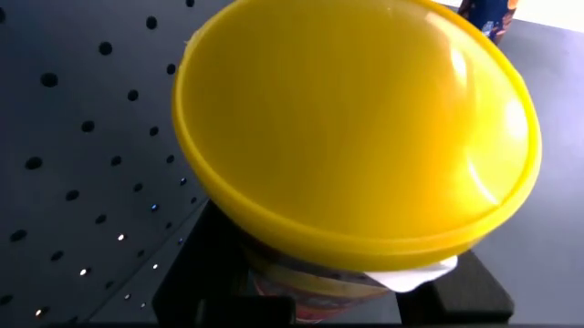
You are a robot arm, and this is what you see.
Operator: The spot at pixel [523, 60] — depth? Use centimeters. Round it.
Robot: Around 41 cm.
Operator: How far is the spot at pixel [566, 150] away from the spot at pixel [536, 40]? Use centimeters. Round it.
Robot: About 24 cm, straight-line.
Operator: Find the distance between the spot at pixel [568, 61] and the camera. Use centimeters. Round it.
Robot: I'd say 40 cm.
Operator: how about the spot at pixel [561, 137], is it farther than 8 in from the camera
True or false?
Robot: True.
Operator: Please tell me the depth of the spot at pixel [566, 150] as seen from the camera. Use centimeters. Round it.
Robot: I'd say 30 cm.
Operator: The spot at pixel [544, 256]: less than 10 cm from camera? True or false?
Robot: False.
